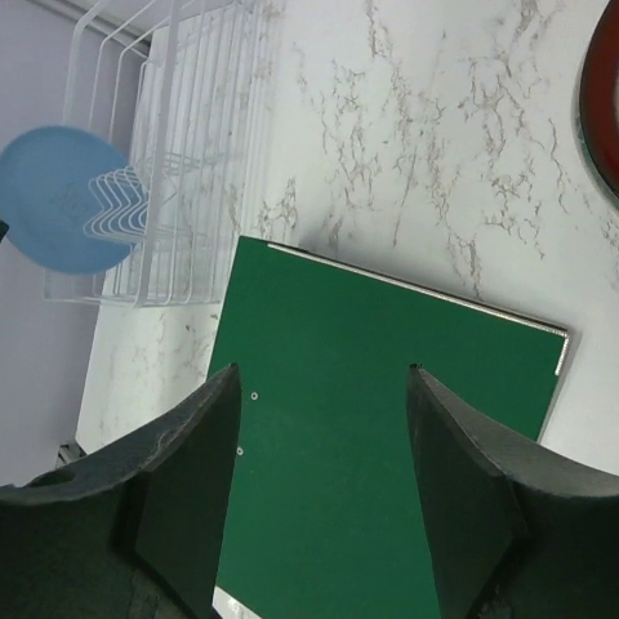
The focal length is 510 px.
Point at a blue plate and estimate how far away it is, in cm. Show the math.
Position in the image: (61, 200)
Endpoints: (19, 249), (117, 151)
Apparent size = sqrt((117 - 19)**2 + (249 - 151)**2) = 139 px
Actual size ~ 19.3 cm
Distance = focal length * actual size / apparent size = 510 * 19.3 / 139 = 70.8 cm
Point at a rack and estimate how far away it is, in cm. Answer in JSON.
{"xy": [209, 116], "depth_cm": 65.6}
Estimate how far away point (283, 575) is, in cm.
42.5
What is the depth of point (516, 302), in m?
0.35
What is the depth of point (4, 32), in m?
0.72
